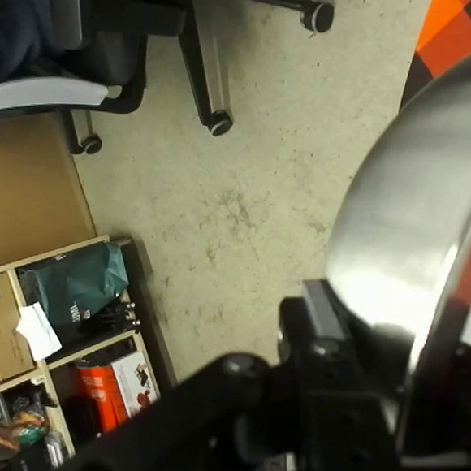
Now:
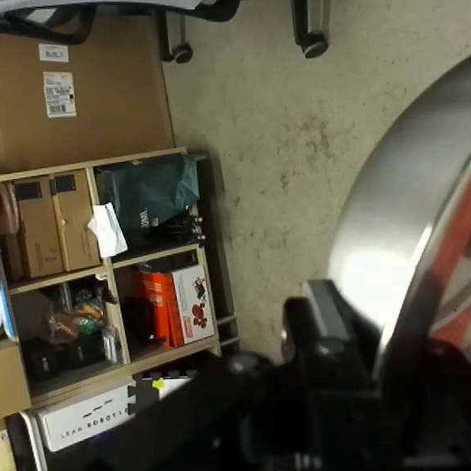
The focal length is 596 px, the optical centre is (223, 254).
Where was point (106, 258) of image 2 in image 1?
[40, 360]
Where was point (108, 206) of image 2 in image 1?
[35, 306]
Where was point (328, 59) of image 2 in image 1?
[234, 134]
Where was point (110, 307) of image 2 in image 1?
[50, 411]
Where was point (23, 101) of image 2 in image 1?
out of view
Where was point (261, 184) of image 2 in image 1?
[189, 261]
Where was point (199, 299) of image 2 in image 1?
[143, 386]
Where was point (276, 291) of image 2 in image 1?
hidden
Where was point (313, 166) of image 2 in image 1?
[237, 236]
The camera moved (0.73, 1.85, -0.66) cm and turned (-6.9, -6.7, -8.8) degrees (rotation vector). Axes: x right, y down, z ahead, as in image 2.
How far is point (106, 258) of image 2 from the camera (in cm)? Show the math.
Match in image 1: (40, 360)
Lens distortion: small
With the camera's turn undone = (40, 360) rotated by (6.9, 6.7, 8.8) degrees = (107, 263)
Parallax in y = 263 - 258 = 5 px, too small to triangulate
Depth by eye ≈ 239.4 cm
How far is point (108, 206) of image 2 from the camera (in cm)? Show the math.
Match in image 1: (35, 306)
Lens distortion: small
With the camera's turn undone = (35, 306) rotated by (6.9, 6.7, 8.8) degrees = (109, 211)
Parallax in y = 211 - 206 = 5 px, too small to triangulate
Depth by eye ≈ 232.0 cm
